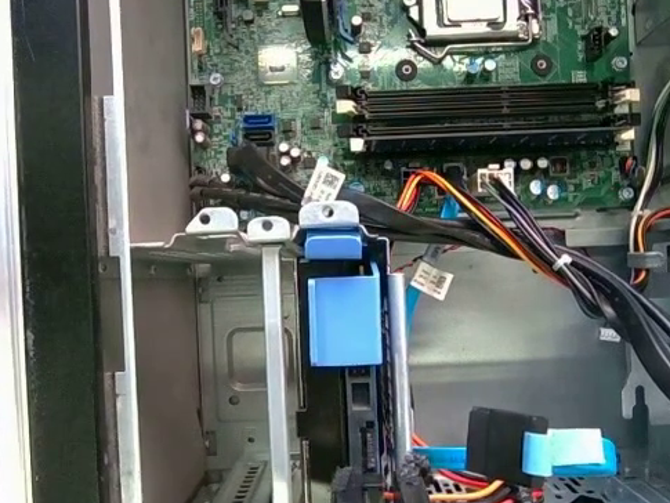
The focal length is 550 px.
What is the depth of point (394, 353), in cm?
17.1
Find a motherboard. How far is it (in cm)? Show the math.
Pixel: (380, 61)
Edges: (189, 76), (630, 76)
Apparent size = 630 - 189 = 441 px
Physical size ≈ 24.4 cm
Distance from the camera = focal length · physical size / apparent size = 550 · 24.4 / 441 = 30.4 cm
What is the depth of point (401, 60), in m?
0.30
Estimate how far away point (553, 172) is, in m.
0.29
